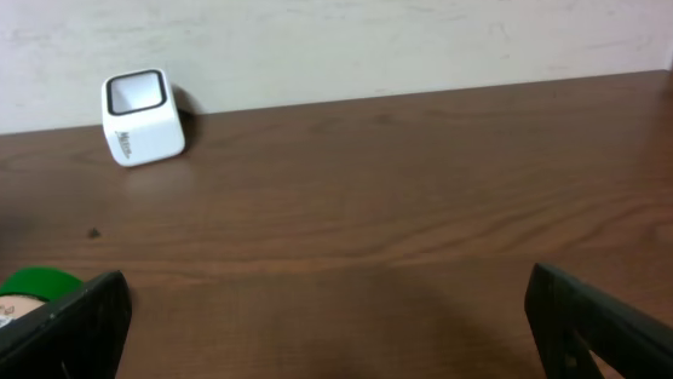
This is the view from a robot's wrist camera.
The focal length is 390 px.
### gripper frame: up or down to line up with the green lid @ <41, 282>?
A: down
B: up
A: down

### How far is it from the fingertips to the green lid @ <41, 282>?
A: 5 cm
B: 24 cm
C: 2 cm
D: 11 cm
B: 24 cm

